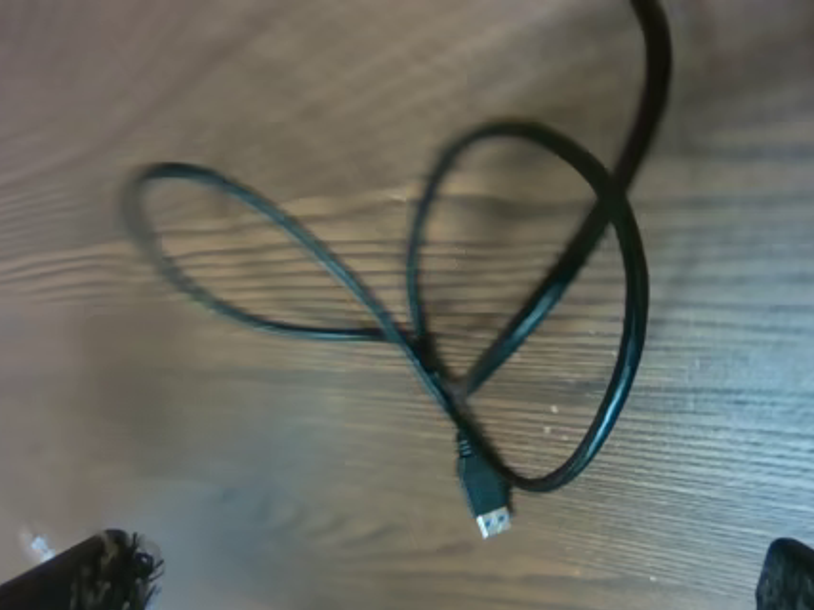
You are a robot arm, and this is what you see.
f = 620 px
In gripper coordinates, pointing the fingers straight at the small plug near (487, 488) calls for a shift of 0.9cm right and 8.5cm down.
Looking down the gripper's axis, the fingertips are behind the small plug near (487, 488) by 12.8cm.
